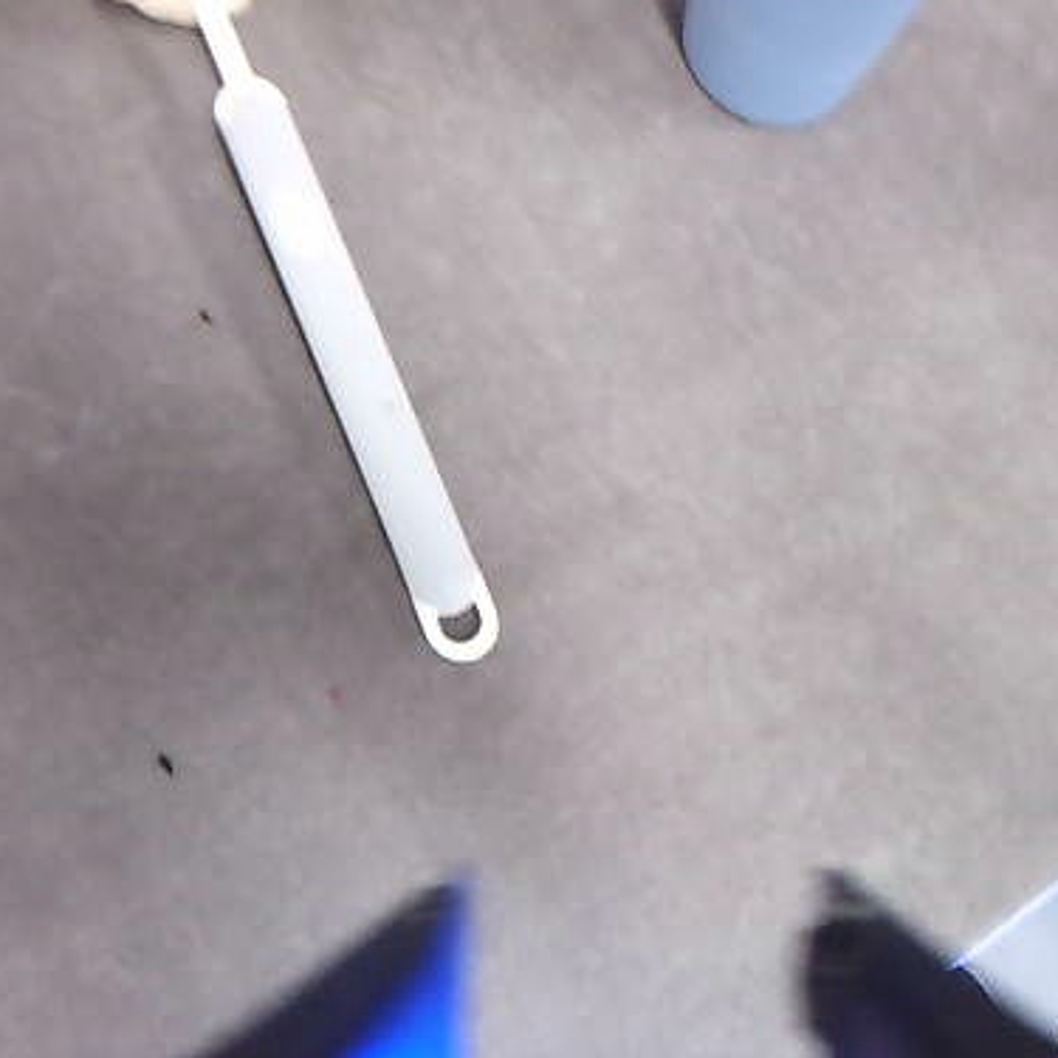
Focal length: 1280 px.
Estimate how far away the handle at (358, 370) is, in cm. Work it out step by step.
Physical size ≈ 17.0 cm
Endpoints: (239, 78), (475, 658)
Size in pixels = √((475 - 239)² + (658 - 78)²) = 626 px
Distance from the camera = focal length · physical size / size in pixels = 1280 · 17.0 / 626 = 34.8 cm
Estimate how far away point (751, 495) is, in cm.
36.4
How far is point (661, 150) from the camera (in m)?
0.391
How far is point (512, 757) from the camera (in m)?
0.327
